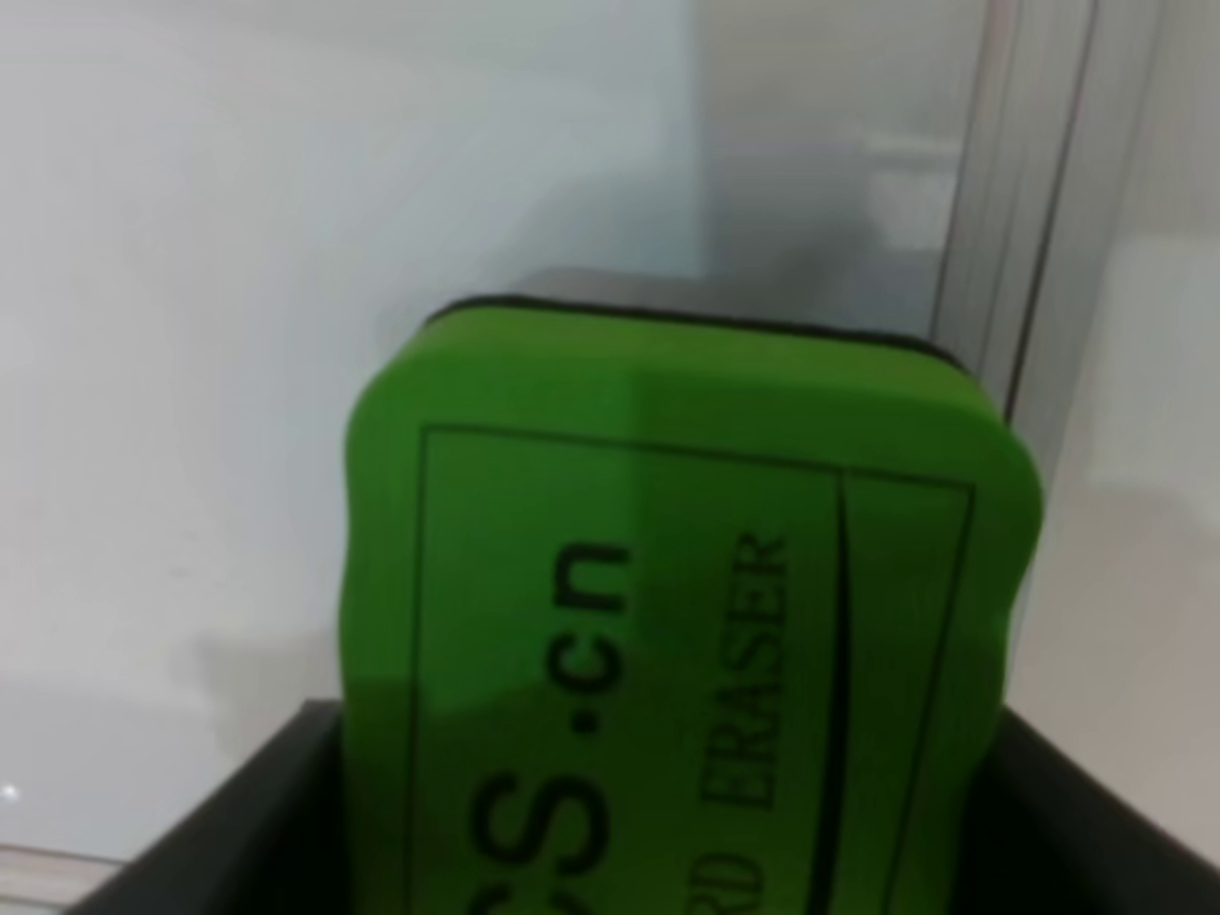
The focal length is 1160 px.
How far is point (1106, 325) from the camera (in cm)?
14.0
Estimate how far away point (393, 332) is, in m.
0.145
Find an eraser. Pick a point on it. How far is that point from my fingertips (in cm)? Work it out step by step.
Where the fingertips would meet: at (638, 748), depth ≈ 12.0 cm
Eraser: at (687, 631), depth ≈ 9.6 cm
Forward = object depth - fingertip depth = 9.6 - 12.0 = -2.4 cm
Right of the fingertips ≈ 0.4 cm
Down from the fingertips ≈ -1.6 cm
Total distance = sqrt(forward^2 + right^2 + down^2) = sqrt((-2.4)^2 + 0.4^2 + (-1.6)^2) = 2.9 cm
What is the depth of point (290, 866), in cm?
9.4
